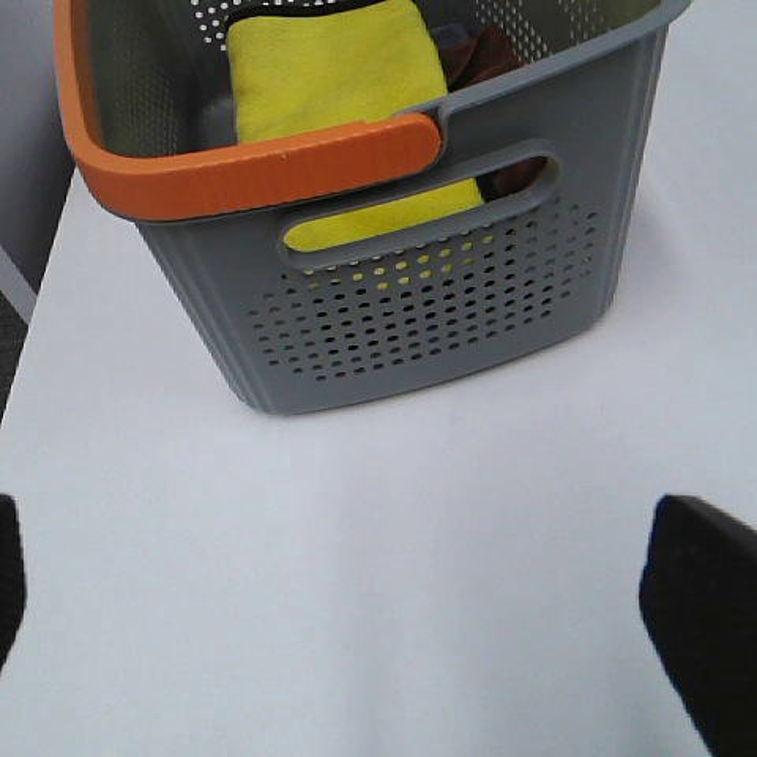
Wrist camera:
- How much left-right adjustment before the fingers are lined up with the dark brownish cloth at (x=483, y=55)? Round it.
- Centering the tool tip on the dark brownish cloth at (x=483, y=55) calls for a sideways translation of 10 cm right.
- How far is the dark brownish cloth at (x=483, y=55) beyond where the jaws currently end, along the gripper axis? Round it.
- Moving straight along its axis, the tool tip reaches the level of the dark brownish cloth at (x=483, y=55) after 43 cm.
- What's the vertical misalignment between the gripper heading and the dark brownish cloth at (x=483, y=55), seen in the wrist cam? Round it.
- Looking through the wrist camera, the vertical separation between the gripper's forward line and the dark brownish cloth at (x=483, y=55) is 7 cm up.
